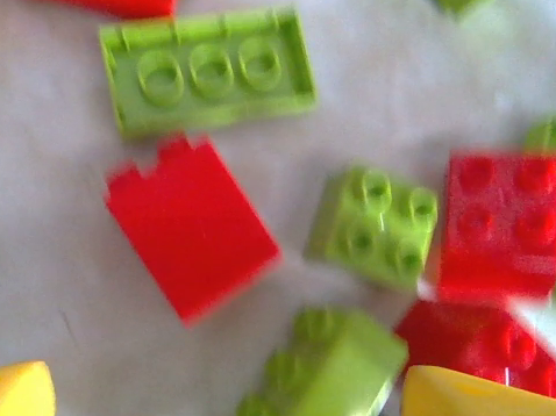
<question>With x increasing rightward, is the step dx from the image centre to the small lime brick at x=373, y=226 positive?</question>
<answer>Yes</answer>
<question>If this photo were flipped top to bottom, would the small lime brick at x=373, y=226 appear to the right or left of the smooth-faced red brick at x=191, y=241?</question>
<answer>Right</answer>
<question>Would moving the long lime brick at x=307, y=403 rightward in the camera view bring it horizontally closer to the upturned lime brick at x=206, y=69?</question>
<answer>No</answer>
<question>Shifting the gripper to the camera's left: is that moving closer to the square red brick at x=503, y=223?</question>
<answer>No</answer>
